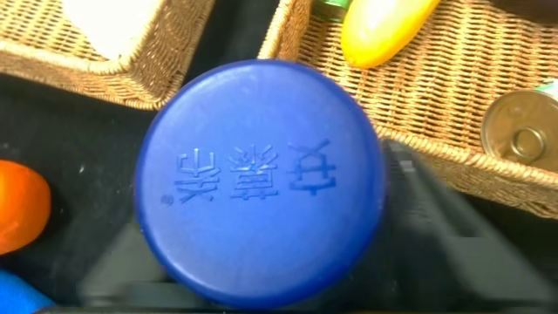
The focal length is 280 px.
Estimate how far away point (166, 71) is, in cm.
23.1
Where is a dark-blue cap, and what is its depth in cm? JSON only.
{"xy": [260, 175], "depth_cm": 6.9}
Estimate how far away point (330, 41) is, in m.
0.25
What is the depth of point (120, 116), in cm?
24.8
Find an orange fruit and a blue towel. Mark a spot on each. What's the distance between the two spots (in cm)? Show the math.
Orange fruit: at (23, 187), depth ~ 20.4 cm
Blue towel: at (22, 300), depth ~ 19.7 cm
Gap in the image plane ~ 7.9 cm
Depth gap = 20.4 - 19.7 = 0.7 cm
Distance = sqrt(gap in the image plane**2 + depth gap**2) = sqrt(7.9**2 + 0.7**2) = 7.9 cm
